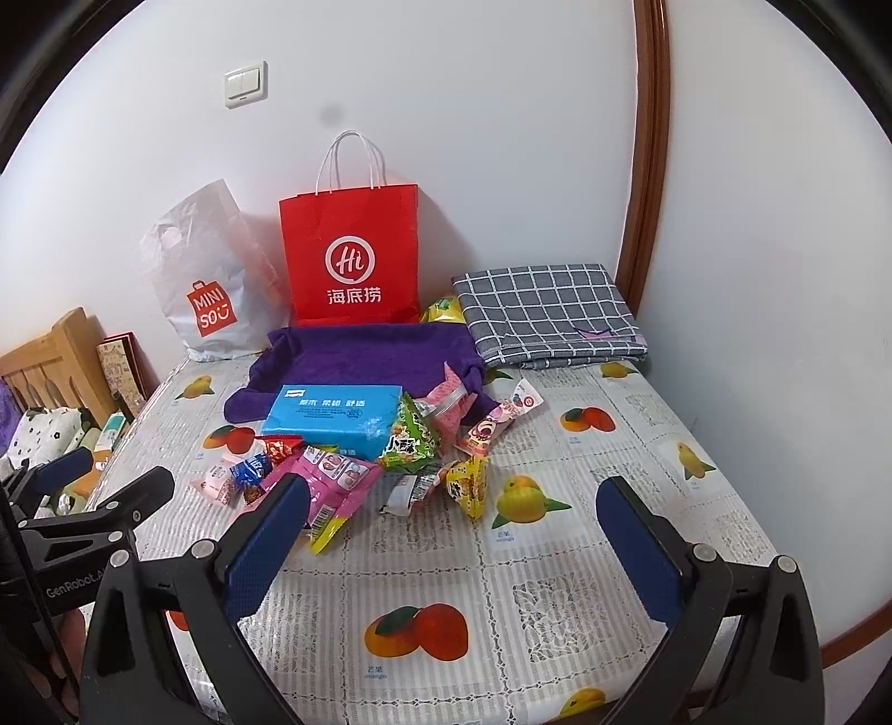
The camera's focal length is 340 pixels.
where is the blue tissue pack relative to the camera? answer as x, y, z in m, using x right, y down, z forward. (-0.104, 0.042, 0.350)
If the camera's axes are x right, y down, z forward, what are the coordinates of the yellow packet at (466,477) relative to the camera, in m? (0.012, 0.090, 0.308)
